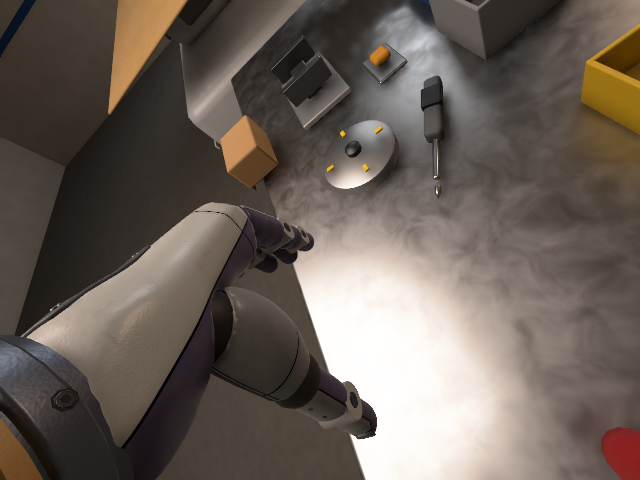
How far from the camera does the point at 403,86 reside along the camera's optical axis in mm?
715

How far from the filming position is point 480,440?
1.308 ft

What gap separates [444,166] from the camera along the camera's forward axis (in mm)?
577

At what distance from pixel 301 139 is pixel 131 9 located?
5.284ft

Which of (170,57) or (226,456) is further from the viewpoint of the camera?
(170,57)

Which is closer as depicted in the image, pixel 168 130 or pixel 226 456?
pixel 226 456

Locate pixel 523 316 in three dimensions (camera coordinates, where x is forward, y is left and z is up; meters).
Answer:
(0.423, -0.284, -0.107)

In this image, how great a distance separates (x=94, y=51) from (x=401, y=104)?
7.067m

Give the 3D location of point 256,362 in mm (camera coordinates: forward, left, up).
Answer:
(97, 20, -39)

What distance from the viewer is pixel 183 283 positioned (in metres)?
0.086

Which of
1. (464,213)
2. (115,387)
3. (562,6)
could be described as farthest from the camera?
(562,6)

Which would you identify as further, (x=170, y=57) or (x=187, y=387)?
(x=170, y=57)

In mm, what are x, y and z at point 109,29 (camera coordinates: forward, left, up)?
(5288, 3672, 3672)

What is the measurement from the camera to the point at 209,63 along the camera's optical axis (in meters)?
1.760

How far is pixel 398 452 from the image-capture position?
44.5 cm

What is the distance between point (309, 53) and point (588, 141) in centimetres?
73.0

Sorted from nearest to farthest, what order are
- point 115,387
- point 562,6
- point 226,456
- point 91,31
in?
point 115,387, point 562,6, point 226,456, point 91,31

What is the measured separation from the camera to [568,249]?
1.386 feet

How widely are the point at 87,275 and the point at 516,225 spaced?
14.696 ft

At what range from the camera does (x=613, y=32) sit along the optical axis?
0.497 meters

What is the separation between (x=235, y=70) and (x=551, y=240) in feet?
5.400

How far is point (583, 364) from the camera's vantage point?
0.371 metres

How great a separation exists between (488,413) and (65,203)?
7.161m
